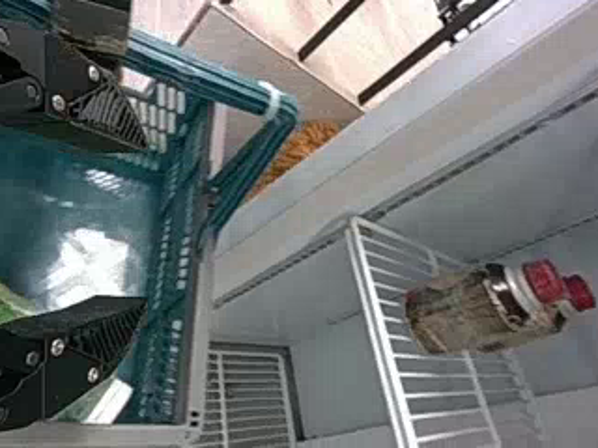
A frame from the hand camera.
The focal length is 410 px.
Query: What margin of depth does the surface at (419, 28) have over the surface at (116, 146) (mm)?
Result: 2537 mm
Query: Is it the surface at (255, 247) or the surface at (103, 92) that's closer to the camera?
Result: The surface at (103, 92)
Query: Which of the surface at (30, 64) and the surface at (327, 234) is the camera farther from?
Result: The surface at (327, 234)
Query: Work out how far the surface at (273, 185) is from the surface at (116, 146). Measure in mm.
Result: 256 mm
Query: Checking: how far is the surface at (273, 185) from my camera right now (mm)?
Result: 418 mm
